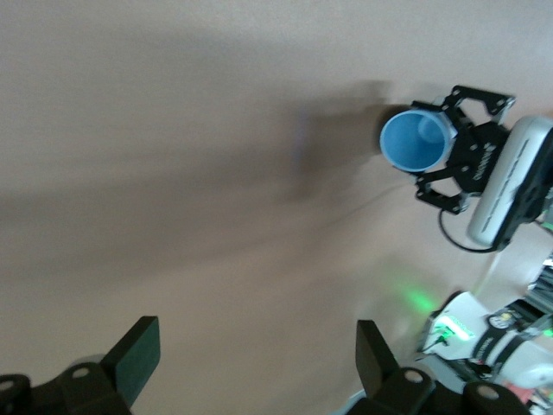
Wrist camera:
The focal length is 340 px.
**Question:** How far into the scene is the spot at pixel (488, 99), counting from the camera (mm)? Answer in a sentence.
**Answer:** The z-distance from the camera to the spot at pixel (488, 99) is 341 mm.

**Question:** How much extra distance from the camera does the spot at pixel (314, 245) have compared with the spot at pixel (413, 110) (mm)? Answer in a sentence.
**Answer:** Taking the spot at pixel (413, 110) as the reference, the spot at pixel (314, 245) is farther away by 99 mm.

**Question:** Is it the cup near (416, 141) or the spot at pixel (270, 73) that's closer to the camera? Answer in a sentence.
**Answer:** Between the cup near (416, 141) and the spot at pixel (270, 73), the one that comes first in depth is the spot at pixel (270, 73).

